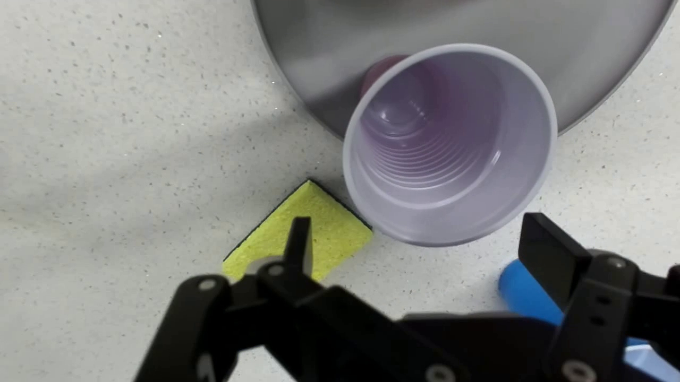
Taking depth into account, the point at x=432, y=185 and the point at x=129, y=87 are 21.4 centimeters apart.
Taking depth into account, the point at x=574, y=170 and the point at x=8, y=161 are 43.3 centimeters apart.
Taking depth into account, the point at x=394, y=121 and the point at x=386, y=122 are 0.6 centimeters apart.
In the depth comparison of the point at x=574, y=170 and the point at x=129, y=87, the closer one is the point at x=129, y=87.
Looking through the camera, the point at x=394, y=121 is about 28.0 centimeters away.
